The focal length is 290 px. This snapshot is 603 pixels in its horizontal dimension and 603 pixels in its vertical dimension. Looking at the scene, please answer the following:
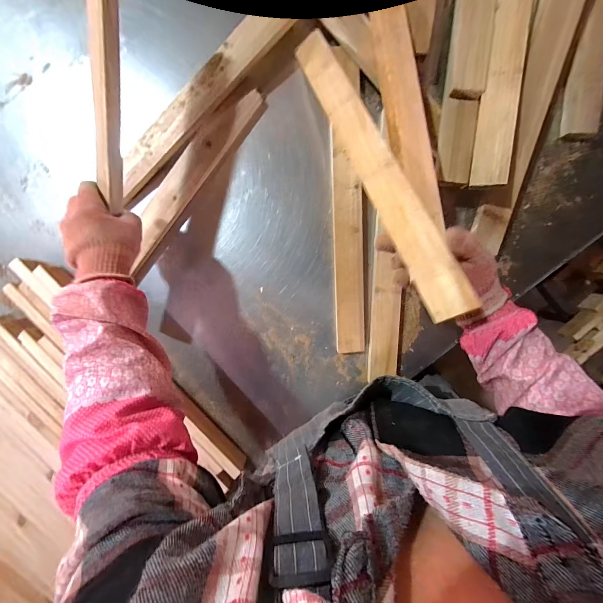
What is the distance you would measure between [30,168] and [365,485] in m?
0.716

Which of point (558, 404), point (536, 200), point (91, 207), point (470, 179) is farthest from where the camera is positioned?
point (536, 200)

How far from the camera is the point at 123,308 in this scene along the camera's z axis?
1.088ft

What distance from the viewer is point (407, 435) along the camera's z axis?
23.4 centimetres

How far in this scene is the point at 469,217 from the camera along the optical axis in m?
0.531

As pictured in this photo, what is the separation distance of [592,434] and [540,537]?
0.095 meters

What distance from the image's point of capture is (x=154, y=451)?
0.869 feet

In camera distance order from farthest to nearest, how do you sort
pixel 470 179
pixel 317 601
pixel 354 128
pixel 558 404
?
1. pixel 470 179
2. pixel 354 128
3. pixel 558 404
4. pixel 317 601

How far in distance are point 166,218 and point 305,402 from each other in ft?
1.381

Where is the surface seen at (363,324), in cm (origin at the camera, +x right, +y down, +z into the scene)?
(11.3, 4.1, 51.9)

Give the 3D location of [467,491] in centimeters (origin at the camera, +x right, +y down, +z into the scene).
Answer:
(9.0, 10.3, 15.5)

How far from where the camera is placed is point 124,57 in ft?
1.637

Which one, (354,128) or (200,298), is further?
(200,298)

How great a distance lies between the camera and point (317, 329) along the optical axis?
1.781 feet

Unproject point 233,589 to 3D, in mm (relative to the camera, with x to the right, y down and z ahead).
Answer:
(-34, 144, 143)

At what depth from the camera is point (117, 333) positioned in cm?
31.9

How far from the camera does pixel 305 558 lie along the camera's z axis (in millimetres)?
164

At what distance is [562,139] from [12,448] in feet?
3.776

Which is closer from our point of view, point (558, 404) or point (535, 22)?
point (558, 404)

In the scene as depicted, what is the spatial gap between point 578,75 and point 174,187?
716 millimetres

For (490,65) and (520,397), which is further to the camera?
(490,65)

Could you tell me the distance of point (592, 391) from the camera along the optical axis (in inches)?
11.92

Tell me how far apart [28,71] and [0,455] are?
68.5 centimetres
